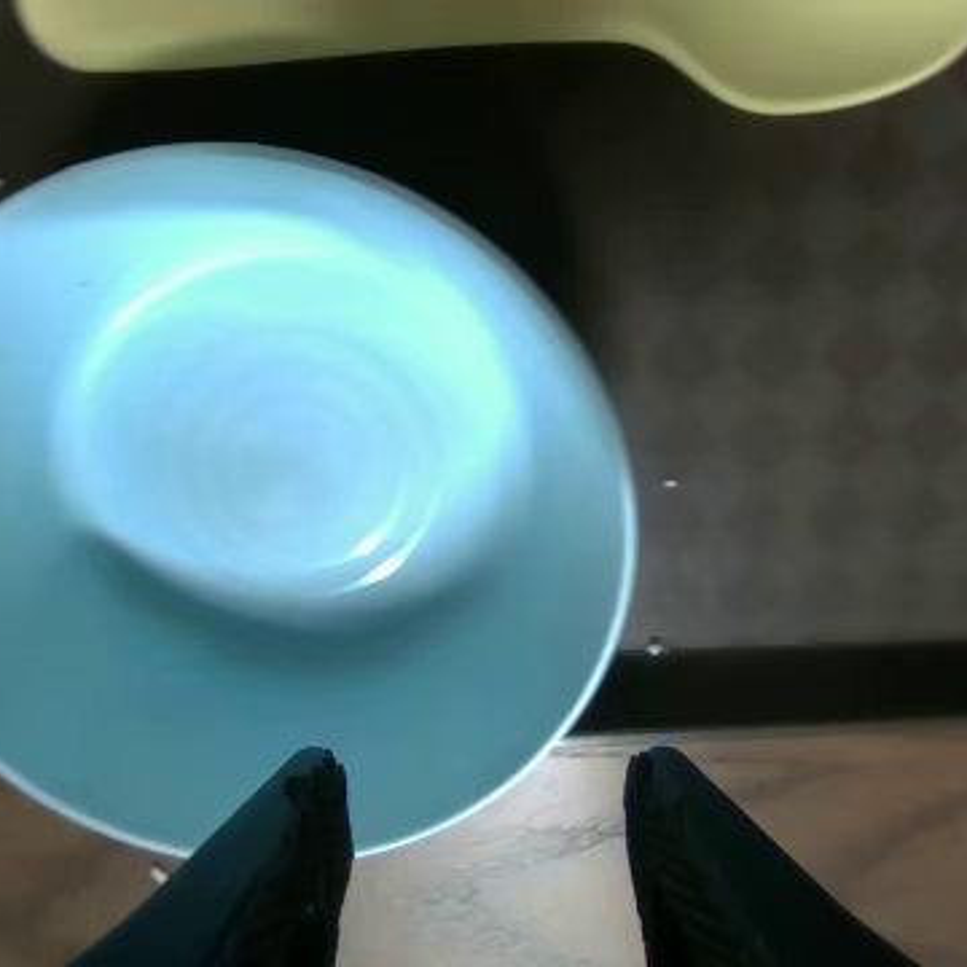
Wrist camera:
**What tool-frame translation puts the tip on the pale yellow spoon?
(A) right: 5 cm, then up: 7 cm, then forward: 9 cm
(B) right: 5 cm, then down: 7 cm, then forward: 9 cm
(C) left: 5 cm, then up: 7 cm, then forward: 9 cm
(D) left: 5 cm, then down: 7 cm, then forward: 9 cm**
A

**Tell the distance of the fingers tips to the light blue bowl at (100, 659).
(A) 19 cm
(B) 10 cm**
B

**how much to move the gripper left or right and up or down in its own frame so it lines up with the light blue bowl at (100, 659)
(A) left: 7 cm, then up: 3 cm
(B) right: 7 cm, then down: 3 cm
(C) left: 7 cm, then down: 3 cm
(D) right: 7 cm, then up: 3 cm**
C

